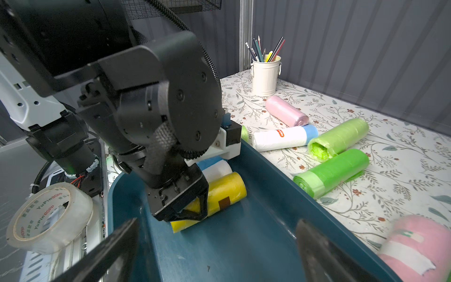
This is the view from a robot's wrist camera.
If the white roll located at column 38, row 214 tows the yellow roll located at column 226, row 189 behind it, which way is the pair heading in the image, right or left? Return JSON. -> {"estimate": "left"}
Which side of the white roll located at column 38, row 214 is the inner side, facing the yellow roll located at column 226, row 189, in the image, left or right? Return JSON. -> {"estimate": "right"}
